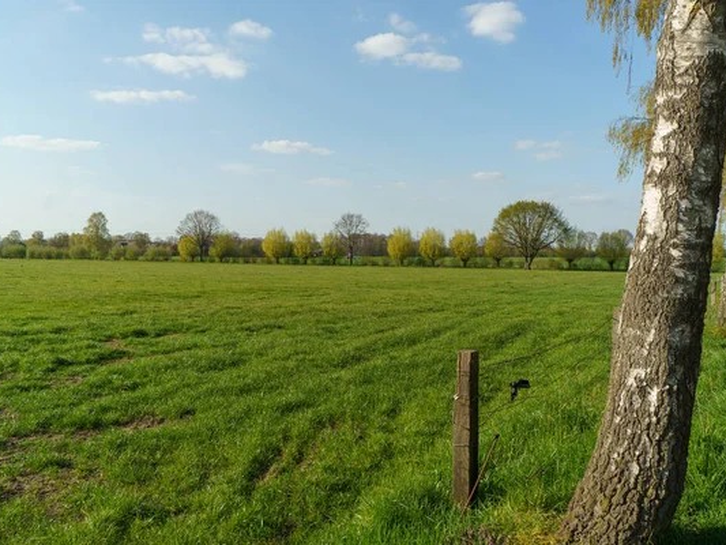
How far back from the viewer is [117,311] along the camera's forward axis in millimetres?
20289

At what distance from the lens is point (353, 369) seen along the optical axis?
11471 millimetres

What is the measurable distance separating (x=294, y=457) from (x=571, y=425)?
3.77 meters

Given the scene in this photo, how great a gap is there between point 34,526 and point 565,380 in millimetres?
8834

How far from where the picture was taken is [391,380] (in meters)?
10.6

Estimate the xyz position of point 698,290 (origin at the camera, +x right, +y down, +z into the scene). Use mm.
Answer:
(2143, 118, 3110)

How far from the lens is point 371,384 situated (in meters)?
10.3

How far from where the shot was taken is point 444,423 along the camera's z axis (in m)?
7.99

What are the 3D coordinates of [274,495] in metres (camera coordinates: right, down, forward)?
(-1.03, 2.59, 5.71)

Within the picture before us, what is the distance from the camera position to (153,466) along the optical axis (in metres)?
6.46

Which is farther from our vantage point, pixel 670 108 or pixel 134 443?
pixel 134 443

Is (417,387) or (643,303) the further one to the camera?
(417,387)

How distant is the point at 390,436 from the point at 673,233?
212 inches

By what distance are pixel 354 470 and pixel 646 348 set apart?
428 centimetres

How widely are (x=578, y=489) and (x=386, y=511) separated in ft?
5.60

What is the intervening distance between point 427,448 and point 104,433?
488 cm

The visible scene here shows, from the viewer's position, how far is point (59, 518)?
17.1 feet

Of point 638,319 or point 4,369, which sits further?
point 4,369

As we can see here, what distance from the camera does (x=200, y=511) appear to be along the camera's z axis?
535 centimetres

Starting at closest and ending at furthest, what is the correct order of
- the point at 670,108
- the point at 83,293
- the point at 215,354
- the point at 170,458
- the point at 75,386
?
the point at 670,108, the point at 170,458, the point at 75,386, the point at 215,354, the point at 83,293

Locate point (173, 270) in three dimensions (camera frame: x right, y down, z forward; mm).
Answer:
(-23940, -255, 62211)

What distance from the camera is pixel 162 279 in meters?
41.4

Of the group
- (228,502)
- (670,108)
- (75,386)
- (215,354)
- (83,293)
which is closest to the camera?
(670,108)
